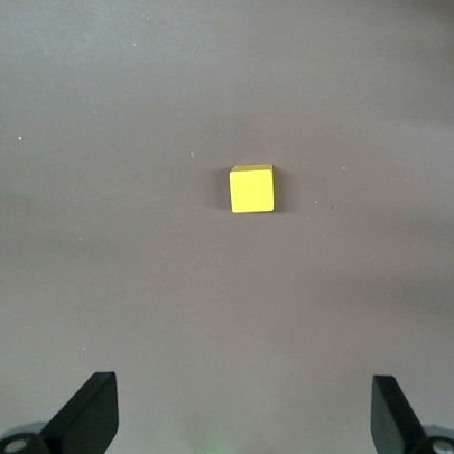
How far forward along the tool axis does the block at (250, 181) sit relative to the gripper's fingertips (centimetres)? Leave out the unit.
36.0
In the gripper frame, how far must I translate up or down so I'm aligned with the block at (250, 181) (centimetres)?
7.4 up
